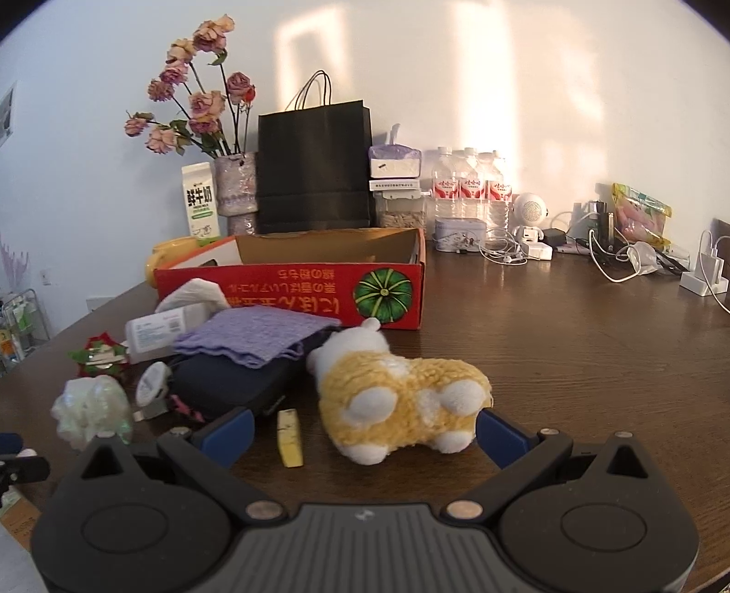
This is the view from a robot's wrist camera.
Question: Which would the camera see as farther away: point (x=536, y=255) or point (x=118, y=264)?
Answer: point (x=118, y=264)

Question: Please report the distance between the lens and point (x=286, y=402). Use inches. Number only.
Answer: 9.7

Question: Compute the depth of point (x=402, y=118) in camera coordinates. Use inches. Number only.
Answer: 28.9

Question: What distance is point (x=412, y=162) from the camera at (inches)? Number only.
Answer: 25.5

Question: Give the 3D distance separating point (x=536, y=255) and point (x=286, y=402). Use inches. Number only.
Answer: 23.1

